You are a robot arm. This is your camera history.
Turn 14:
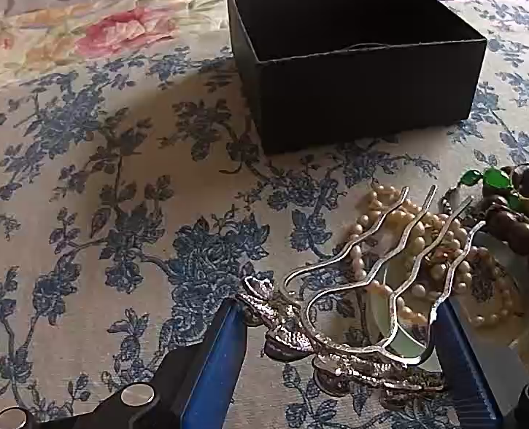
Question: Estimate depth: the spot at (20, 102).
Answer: about 0.311m

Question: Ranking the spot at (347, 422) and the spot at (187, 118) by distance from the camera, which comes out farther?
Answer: the spot at (187, 118)

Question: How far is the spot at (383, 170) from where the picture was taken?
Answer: about 0.226m

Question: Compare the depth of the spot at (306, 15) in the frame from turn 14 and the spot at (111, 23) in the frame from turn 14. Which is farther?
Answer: the spot at (111, 23) in the frame from turn 14

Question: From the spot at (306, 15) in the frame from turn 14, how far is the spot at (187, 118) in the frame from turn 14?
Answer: about 0.116m

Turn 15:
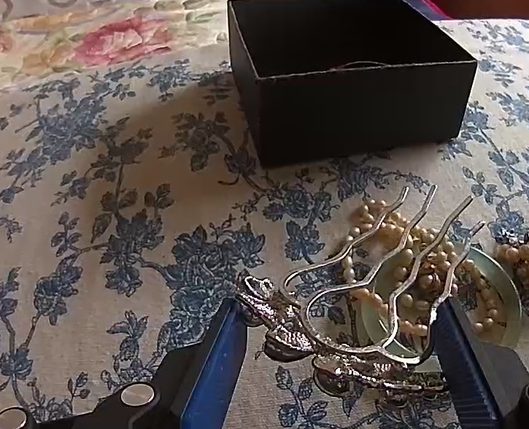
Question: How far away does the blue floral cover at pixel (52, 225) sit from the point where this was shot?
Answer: about 0.228m

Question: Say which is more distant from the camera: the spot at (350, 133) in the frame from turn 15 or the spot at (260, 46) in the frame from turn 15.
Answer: the spot at (260, 46) in the frame from turn 15

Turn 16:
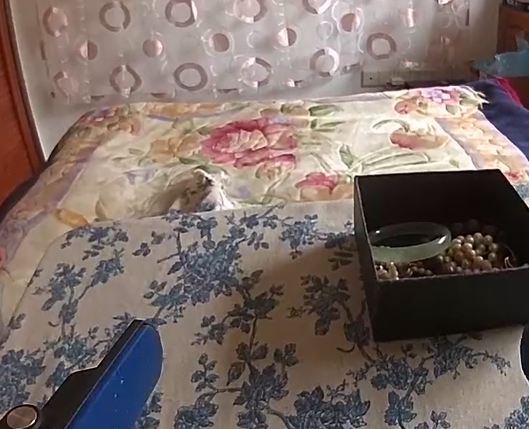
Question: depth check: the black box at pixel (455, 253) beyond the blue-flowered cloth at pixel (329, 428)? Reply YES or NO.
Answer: YES

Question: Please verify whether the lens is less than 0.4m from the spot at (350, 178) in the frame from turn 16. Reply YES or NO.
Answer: NO

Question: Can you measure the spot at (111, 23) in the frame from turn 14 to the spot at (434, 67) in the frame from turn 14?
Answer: about 1.135m

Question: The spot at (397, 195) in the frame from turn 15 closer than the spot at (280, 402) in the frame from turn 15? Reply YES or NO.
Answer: NO

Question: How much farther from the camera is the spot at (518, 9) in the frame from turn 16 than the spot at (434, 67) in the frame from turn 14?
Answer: 1.564m

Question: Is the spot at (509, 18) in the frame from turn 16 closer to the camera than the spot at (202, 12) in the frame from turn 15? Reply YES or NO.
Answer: NO

